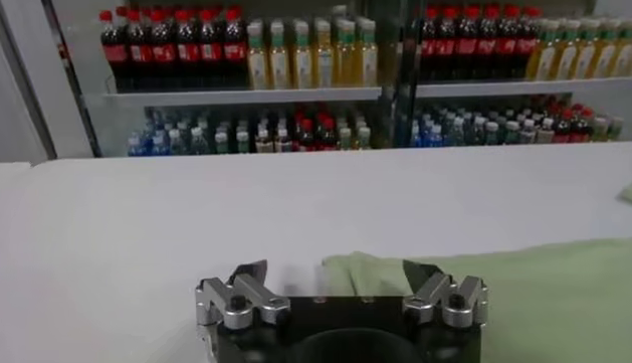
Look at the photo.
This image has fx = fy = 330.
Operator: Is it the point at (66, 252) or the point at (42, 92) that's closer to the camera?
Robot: The point at (66, 252)
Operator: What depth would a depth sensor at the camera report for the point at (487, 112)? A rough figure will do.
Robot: 1.38 meters
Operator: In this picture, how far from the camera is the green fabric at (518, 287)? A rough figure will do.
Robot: 0.24 meters
